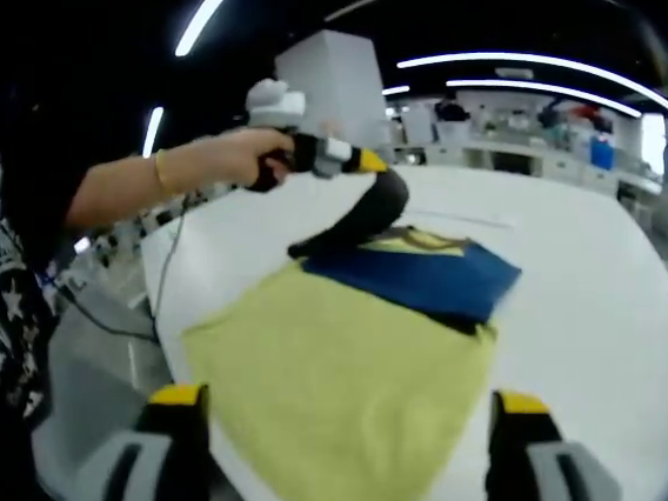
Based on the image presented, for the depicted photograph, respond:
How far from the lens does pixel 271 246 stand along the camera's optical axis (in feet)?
1.81

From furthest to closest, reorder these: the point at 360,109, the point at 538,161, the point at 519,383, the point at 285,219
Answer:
the point at 360,109, the point at 538,161, the point at 285,219, the point at 519,383

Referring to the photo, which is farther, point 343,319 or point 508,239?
point 508,239

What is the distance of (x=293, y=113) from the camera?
0.25 meters

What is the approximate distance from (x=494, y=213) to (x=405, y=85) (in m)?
6.11

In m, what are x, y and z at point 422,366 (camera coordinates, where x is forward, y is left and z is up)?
(0.202, -0.083, -0.107)

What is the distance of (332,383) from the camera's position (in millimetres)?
208

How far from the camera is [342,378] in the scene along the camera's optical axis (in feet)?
0.69

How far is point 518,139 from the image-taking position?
8.652ft

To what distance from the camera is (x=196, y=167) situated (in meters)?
0.21

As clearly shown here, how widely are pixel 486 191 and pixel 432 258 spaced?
18.02 inches

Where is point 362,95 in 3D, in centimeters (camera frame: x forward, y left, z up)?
(274.3, -34.3, 202.6)

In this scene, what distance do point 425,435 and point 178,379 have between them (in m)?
0.29

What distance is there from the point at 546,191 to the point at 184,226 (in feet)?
5.18

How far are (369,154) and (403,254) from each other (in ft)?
0.56

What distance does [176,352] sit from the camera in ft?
0.94

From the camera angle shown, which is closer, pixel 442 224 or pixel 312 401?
pixel 312 401

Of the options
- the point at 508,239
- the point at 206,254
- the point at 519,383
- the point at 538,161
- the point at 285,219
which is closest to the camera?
the point at 519,383

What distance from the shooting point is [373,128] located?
2.61m

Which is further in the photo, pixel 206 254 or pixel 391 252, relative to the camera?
pixel 206 254

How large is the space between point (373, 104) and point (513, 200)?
9.807ft

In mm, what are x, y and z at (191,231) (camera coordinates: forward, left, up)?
(964, 633, 100)

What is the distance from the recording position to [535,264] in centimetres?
29.0
